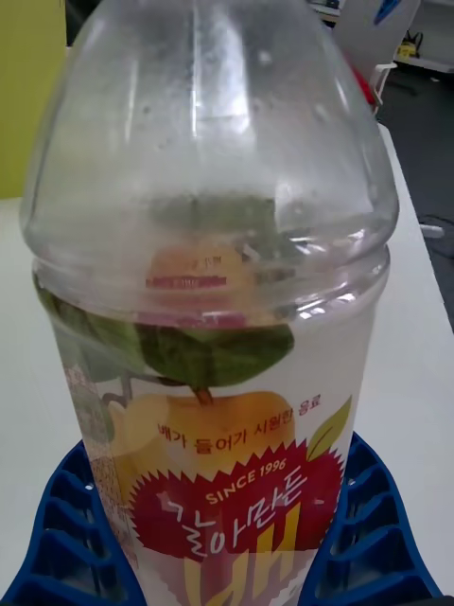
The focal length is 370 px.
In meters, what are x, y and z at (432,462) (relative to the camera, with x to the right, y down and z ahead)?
(0.139, 0.106, 0.247)

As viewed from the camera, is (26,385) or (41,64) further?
(41,64)

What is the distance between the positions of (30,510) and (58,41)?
36.1cm

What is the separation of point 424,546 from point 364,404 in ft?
0.29

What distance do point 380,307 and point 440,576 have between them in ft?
0.69

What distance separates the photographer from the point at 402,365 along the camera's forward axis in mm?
303

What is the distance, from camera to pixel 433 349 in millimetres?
320

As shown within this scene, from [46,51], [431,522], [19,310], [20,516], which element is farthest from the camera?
[46,51]

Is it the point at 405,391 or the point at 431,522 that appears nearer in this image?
the point at 431,522

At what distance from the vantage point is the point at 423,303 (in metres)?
0.36

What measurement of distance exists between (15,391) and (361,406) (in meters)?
0.24

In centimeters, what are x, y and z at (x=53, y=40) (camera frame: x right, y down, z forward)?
(-14.7, -22.6, 31.5)

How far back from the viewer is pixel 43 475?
20.4 centimetres

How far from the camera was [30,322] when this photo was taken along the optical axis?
27.4 centimetres

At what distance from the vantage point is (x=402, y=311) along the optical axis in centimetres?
35.0

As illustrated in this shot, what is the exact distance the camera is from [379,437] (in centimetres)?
25.3

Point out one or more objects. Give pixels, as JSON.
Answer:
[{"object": "labelled bottle", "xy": [209, 285]}]

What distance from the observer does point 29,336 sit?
0.871 ft
